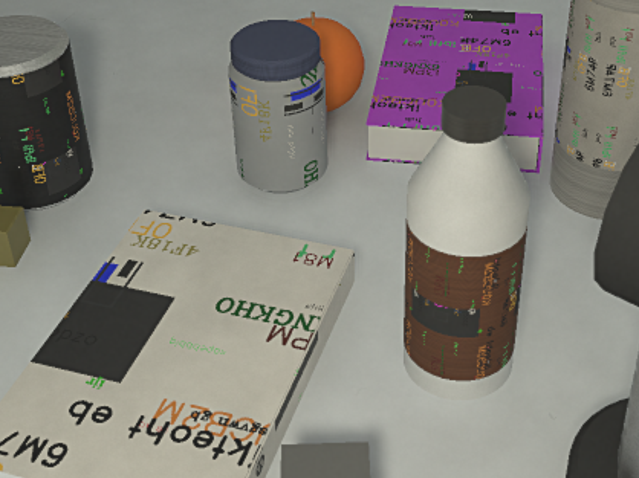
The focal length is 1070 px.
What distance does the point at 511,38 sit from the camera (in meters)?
0.81

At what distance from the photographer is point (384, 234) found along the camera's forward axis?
68.5 cm

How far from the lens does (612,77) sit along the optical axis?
2.045 ft

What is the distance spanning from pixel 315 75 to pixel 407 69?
129 millimetres

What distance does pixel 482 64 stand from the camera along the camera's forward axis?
0.78 metres

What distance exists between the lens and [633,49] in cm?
60.8

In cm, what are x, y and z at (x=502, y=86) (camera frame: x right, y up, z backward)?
(13.1, 10.9, -76.1)

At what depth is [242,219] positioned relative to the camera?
702mm

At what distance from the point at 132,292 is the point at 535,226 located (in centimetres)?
25.7

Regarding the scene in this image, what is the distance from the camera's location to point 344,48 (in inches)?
29.77

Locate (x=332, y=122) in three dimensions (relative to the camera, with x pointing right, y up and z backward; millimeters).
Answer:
(10, 85, -785)

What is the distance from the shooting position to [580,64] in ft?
2.09

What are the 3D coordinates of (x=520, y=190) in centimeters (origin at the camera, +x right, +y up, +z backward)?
(9.6, 2.3, -51.1)

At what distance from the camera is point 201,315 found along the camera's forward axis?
0.60 metres
